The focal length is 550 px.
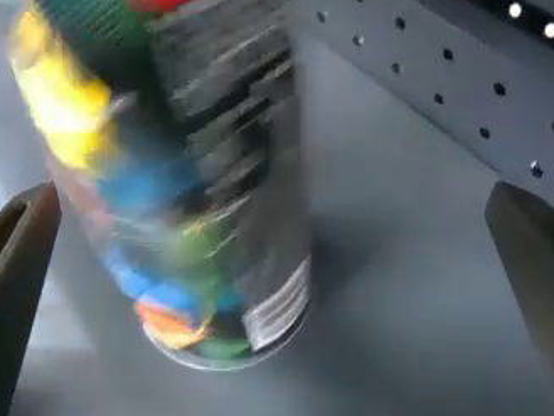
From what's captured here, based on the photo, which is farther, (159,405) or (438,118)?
(438,118)

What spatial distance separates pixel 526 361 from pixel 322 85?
0.143 metres

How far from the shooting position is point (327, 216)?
0.225m

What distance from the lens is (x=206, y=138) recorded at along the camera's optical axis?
91 mm

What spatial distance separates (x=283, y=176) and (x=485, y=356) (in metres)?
0.118

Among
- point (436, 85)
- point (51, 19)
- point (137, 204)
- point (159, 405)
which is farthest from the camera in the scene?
point (436, 85)

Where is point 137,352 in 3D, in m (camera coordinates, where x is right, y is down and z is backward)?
(-0.051, 0.053, -0.196)

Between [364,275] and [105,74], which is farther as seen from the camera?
[364,275]

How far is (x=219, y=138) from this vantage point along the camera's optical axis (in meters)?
0.093

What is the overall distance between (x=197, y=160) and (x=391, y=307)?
0.130 meters

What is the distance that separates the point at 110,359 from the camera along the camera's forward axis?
0.195m

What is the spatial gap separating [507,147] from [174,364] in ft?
0.500

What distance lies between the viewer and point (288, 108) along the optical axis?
0.104 metres

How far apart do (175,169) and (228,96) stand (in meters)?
0.016

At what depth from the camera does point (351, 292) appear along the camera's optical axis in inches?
8.13

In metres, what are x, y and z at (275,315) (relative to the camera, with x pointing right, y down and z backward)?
(-0.001, 0.033, -0.169)

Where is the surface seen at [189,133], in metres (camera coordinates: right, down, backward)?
(-0.014, -0.012, -0.089)

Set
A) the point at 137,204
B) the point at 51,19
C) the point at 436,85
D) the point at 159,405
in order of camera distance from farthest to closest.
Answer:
the point at 436,85 > the point at 159,405 > the point at 137,204 > the point at 51,19

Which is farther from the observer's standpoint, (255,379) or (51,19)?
(255,379)

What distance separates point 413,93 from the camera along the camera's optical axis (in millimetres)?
247

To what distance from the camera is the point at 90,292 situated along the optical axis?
211mm

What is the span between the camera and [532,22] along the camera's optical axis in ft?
0.682

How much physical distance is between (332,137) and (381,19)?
5.2cm
